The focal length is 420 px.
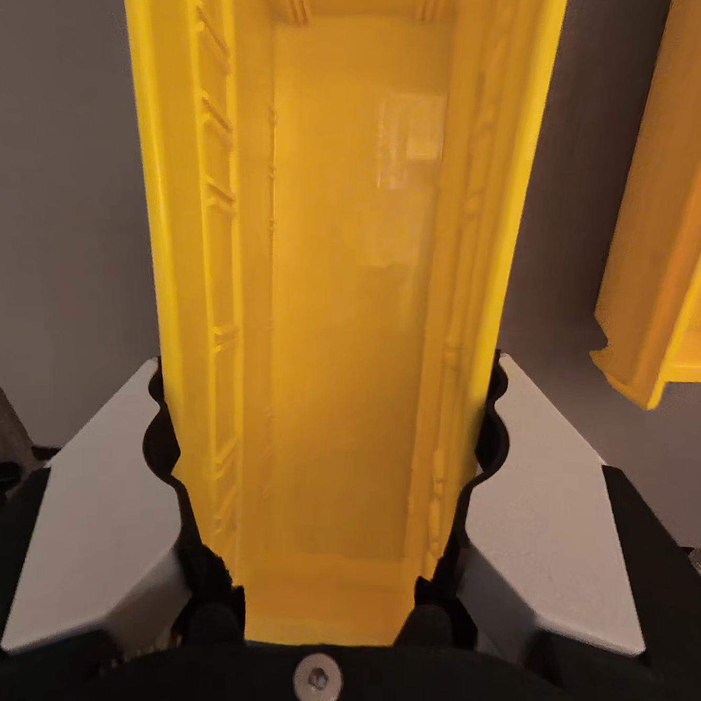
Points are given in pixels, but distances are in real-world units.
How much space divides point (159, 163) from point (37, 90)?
1.019ft

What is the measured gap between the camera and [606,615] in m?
0.059

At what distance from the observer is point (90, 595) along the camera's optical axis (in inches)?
2.28

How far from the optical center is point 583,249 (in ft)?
1.044

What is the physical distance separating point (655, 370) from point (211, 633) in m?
0.242

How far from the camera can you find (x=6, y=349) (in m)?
0.433

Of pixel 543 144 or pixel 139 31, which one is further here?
pixel 543 144

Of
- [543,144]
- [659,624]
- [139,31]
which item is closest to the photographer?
[659,624]

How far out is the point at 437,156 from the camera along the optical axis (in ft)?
0.631

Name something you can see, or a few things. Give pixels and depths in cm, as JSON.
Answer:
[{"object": "yellow bin", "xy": [350, 212], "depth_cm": 20.2}]

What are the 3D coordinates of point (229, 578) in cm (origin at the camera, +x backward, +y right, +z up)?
(-17.8, -5.5, -10.4)

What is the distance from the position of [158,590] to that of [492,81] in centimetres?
15.6

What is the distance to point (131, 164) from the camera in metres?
0.336

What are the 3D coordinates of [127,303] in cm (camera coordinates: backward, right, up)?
(-38.9, -21.1, 4.1)

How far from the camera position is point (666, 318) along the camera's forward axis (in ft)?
0.713

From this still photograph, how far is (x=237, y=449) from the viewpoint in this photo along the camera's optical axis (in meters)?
0.180

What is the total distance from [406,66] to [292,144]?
56 millimetres
